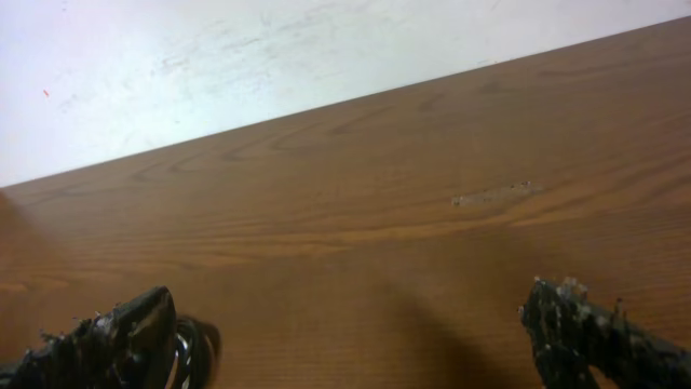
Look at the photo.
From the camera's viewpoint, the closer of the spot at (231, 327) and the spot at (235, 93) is the spot at (231, 327).
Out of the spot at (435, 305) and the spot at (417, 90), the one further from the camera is the spot at (417, 90).
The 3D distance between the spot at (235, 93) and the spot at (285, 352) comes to 489 mm.
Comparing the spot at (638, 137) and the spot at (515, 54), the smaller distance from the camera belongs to the spot at (638, 137).
